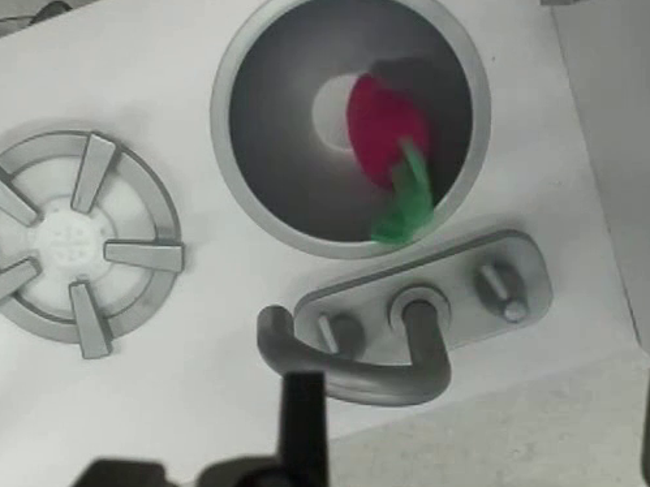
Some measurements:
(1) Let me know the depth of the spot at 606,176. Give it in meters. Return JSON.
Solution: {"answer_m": 0.538}
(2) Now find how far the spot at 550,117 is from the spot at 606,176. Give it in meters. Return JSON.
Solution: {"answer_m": 0.050}
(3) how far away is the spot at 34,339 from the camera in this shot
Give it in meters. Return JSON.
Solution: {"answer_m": 0.602}
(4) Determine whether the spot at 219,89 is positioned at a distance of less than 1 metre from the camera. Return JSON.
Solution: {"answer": true}
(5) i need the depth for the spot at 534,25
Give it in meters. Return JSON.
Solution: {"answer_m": 0.550}
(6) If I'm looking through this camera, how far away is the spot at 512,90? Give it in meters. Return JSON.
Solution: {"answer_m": 0.559}
